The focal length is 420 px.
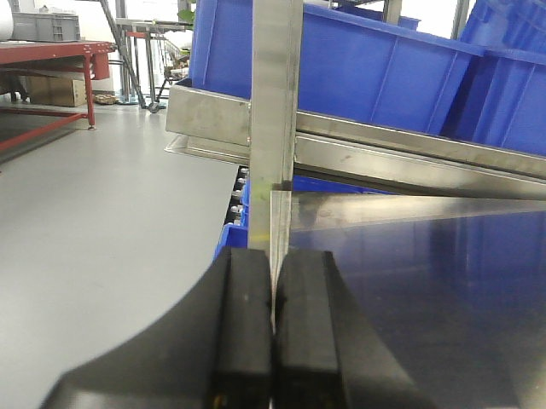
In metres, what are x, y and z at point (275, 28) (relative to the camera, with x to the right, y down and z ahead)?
(0.012, -0.193, 0.520)

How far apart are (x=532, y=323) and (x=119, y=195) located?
2.242 metres

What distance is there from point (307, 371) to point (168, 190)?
2.422 m

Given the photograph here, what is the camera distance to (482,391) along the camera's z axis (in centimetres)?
26.0

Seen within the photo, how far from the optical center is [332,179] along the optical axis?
0.619 metres

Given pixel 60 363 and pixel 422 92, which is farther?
pixel 60 363

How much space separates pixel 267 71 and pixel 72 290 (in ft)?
4.252

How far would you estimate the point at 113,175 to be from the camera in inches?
102.56

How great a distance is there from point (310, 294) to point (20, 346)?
142.1 cm

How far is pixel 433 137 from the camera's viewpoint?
2.032ft

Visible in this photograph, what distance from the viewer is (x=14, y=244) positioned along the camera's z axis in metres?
1.788

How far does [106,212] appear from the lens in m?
2.119

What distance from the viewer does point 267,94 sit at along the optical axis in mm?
549

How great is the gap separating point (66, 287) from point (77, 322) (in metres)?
0.215

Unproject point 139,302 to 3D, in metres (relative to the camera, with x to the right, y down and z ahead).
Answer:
(-0.434, 0.403, 1.465)

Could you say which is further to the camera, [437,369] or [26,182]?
[26,182]

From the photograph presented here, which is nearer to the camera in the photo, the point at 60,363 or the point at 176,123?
the point at 176,123

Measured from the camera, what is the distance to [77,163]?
9.203 ft

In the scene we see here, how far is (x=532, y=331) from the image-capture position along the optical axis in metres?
0.317

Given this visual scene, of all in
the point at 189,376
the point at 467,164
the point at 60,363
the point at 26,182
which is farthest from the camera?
the point at 26,182

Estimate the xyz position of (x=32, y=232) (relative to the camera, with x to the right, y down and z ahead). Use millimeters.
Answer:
(-1034, 207, 1893)

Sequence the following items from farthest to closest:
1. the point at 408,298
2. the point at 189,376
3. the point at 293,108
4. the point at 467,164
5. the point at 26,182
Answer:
the point at 26,182
the point at 467,164
the point at 293,108
the point at 408,298
the point at 189,376

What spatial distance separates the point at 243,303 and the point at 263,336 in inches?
0.43
